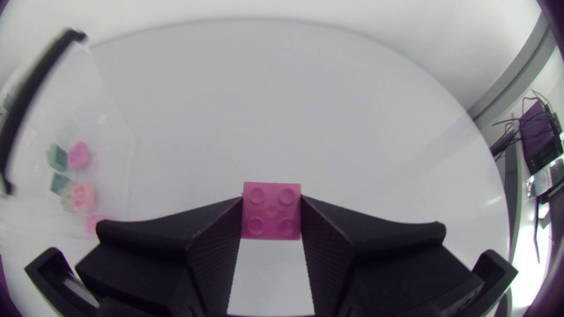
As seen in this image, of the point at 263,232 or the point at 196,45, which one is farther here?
the point at 196,45

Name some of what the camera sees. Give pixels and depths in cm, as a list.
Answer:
- red brick (270, 211): 10.0 cm

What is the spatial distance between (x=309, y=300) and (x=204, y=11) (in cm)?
52.8

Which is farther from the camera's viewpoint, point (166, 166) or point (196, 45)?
point (196, 45)

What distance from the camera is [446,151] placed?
0.24 meters

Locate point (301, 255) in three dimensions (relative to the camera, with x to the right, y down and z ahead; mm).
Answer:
(27, 104, 173)

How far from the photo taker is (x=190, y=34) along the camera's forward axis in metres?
0.34

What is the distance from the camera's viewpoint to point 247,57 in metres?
0.30

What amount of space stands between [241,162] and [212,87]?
0.409 feet

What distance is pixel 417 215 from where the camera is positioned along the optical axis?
0.20 metres

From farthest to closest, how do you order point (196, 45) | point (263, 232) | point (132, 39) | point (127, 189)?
1. point (132, 39)
2. point (196, 45)
3. point (127, 189)
4. point (263, 232)

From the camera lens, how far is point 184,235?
0.04 meters

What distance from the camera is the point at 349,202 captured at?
201 millimetres

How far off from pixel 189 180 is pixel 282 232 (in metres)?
0.14

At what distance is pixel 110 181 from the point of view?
19.0 centimetres

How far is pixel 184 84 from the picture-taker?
0.27 metres

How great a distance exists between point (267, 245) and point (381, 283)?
0.16 metres

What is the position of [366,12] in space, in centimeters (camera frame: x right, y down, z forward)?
(20.7, -30.5, 34.0)
